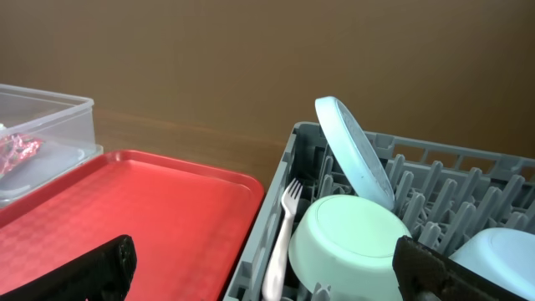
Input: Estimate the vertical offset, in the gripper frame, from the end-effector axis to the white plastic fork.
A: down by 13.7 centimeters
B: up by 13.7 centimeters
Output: A
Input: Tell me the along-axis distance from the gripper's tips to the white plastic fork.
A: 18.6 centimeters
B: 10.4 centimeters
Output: B
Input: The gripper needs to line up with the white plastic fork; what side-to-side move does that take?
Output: right by 0.8 centimeters
